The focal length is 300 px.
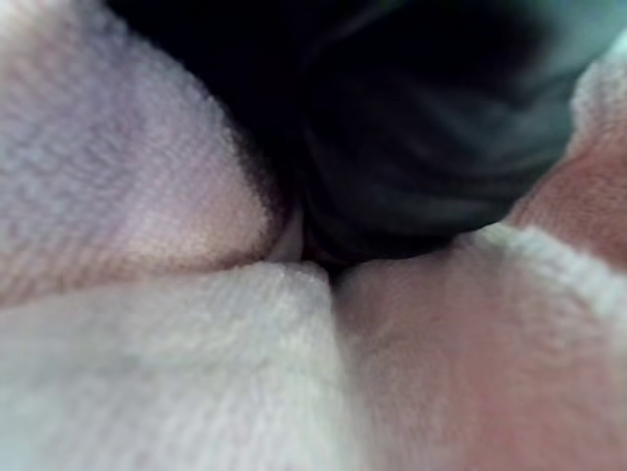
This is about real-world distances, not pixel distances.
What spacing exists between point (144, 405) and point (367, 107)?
0.10 m

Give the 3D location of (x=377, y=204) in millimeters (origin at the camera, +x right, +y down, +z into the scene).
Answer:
(13, -9, 66)

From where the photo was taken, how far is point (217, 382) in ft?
0.31

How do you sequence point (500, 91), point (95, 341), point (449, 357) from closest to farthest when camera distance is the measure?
point (500, 91), point (449, 357), point (95, 341)

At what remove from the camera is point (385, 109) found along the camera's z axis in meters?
0.05

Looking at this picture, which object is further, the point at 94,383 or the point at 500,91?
the point at 94,383

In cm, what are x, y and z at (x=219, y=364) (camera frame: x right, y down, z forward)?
(-2.3, 2.6, 6.5)

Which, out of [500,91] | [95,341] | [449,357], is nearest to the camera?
[500,91]

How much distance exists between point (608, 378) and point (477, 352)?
5.1cm

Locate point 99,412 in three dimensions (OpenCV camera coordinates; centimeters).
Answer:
(-6.1, 4.6, 8.1)

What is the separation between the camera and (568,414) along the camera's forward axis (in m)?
0.09

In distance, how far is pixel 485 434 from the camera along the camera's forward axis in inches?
2.78

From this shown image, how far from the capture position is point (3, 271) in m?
0.05

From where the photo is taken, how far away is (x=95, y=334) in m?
0.09

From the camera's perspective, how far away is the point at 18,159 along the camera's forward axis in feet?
0.26

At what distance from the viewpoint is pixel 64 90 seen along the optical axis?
0.151 ft

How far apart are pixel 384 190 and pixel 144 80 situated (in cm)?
6.2

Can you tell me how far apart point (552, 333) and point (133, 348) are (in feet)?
0.36

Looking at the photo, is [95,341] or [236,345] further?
[95,341]

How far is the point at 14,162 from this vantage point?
0.257ft

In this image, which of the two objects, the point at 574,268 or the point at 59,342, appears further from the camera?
the point at 59,342

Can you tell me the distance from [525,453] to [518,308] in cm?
5.6
